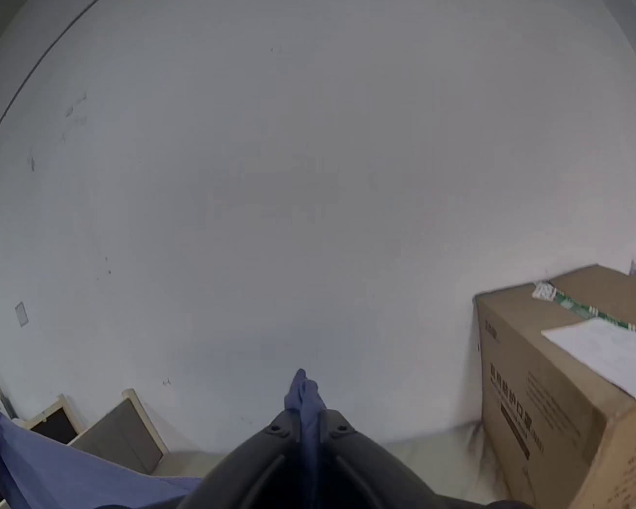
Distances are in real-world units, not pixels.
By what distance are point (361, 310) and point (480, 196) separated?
520 millimetres

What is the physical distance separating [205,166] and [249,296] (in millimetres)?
471

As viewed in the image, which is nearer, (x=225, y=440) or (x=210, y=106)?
(x=210, y=106)

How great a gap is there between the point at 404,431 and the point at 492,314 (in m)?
0.563

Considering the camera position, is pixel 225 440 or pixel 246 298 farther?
pixel 225 440

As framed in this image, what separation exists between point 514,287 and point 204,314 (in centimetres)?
107.6

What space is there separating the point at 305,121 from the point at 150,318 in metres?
0.940

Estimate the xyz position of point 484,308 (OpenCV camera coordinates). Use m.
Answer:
(0.500, 0.143, 0.726)

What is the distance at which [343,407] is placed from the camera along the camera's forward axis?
89.6 centimetres

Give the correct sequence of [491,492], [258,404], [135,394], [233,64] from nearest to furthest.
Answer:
[491,492] < [233,64] < [258,404] < [135,394]

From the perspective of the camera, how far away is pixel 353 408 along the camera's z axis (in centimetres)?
89.0

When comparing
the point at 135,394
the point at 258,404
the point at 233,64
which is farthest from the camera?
the point at 135,394

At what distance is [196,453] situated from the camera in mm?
1002

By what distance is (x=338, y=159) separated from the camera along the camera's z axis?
0.809m

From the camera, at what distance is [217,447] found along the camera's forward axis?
3.305 feet

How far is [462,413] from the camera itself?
827 mm

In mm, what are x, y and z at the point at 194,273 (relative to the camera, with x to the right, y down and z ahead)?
(-439, 57, 923)

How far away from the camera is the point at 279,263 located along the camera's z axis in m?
0.874

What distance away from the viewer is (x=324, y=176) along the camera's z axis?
0.822 metres

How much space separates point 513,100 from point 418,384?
3.330 ft

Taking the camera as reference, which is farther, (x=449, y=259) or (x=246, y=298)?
(x=246, y=298)

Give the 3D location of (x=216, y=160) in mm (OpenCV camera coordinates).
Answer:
(-334, -324, 866)

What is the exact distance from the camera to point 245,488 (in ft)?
0.167
